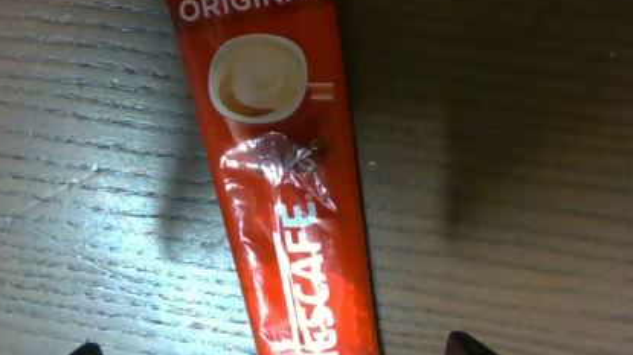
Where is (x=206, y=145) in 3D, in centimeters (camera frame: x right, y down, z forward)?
(-2.2, -0.6, 9.7)

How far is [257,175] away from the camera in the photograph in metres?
0.097

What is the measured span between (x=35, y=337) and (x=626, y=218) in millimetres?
146

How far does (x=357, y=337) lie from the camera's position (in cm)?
11.4

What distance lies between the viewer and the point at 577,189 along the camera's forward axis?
0.115m

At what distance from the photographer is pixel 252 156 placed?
96 mm

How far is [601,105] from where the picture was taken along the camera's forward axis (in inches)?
4.29

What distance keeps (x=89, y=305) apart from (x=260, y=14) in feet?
0.270

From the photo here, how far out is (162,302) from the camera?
0.389 ft

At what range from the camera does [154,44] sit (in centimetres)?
9.8

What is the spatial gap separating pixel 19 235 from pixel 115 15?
0.057 m

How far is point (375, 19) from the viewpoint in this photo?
99mm

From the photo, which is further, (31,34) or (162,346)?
(162,346)

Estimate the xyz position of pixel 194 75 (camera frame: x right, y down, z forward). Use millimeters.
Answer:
(-23, -19, 92)

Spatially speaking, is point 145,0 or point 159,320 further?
point 159,320

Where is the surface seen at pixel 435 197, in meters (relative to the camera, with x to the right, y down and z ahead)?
(0.026, 0.005, 0.114)

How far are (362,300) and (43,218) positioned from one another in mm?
76

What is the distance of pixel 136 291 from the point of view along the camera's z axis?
0.117 meters

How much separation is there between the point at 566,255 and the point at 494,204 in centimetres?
2.3

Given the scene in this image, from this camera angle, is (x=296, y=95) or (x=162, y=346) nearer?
(x=296, y=95)

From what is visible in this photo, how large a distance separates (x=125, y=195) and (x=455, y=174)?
2.89 inches
